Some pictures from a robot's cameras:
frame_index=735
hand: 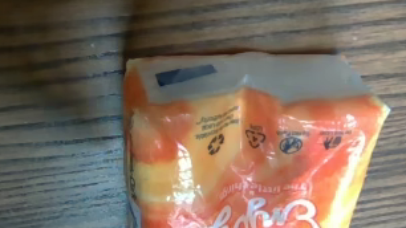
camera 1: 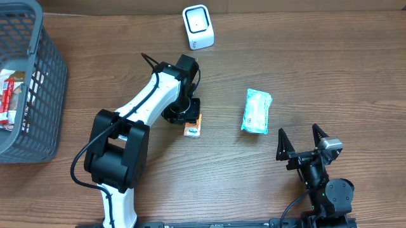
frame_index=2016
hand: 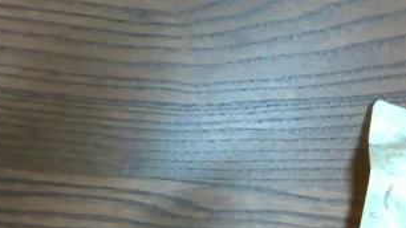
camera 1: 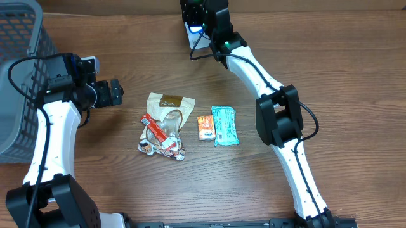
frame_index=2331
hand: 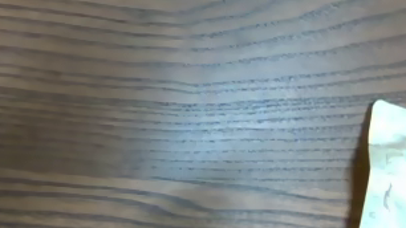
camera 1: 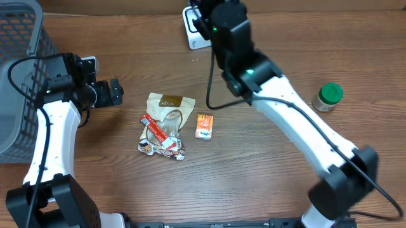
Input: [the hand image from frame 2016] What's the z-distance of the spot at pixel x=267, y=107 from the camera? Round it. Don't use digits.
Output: twenty-three centimetres
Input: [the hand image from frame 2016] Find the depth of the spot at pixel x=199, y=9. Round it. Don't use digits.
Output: twenty-three centimetres
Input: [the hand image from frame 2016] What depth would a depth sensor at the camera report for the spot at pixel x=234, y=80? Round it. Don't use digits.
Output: twenty-three centimetres
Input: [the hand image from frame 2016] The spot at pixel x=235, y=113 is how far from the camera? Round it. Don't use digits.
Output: twenty-three centimetres
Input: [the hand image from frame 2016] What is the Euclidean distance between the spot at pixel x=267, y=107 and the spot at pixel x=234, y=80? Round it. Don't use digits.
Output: two centimetres
